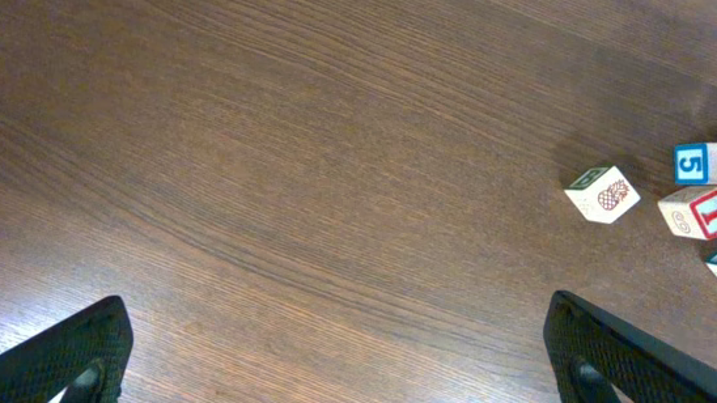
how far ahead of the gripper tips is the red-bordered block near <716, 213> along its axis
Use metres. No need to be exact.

Roughly 0.19 m.

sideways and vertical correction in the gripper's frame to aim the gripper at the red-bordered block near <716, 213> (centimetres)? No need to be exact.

Right 27 cm; down 9 cm.

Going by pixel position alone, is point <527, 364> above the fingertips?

No.

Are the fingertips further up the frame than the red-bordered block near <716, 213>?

No.

